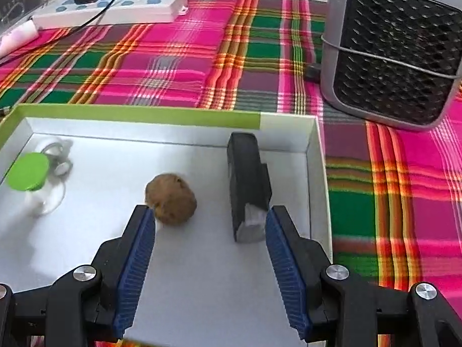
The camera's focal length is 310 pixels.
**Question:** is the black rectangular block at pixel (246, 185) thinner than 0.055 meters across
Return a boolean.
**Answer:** True

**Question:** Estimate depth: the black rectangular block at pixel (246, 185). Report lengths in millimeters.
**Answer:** Around 166 millimeters

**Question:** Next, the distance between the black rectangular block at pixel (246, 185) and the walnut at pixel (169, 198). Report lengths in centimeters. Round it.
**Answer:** Around 4 centimeters

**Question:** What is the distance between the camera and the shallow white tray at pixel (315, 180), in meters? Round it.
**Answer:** Around 0.18 meters

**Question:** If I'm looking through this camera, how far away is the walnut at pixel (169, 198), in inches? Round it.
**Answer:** Around 7 inches

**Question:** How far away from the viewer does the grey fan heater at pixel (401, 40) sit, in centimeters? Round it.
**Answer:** Around 17 centimeters

